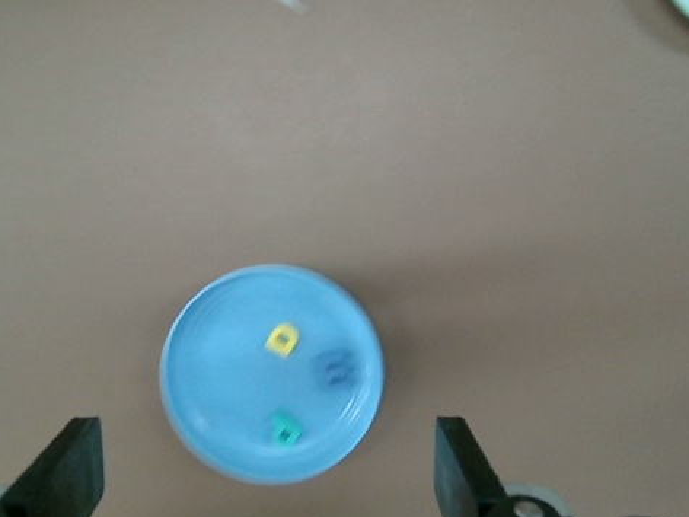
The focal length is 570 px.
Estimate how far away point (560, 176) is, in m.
0.512
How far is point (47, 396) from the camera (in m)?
0.535
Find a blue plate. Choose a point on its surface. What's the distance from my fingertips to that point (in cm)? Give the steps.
Where the fingertips would meet: pixel (270, 429), depth ≈ 16.4 cm
Blue plate: pixel (270, 370), depth ≈ 52.3 cm
Forward = object depth - fingertip depth = 52.3 - 16.4 = 35.9 cm
Right of the fingertips ≈ -2.3 cm
Down from the fingertips ≈ 8.1 cm
Straight-line distance = √(forward² + right² + down²) = √(35.9² + (-2.3)² + 8.1²) = 36.9 cm
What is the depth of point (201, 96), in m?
0.514
